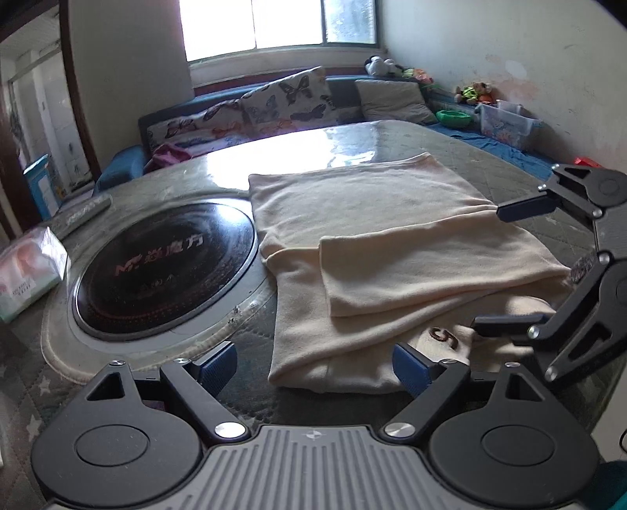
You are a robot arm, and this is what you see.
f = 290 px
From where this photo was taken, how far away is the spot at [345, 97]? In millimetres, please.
1904 mm
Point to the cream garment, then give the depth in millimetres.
[392, 251], 240 mm
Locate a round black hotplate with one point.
[165, 267]
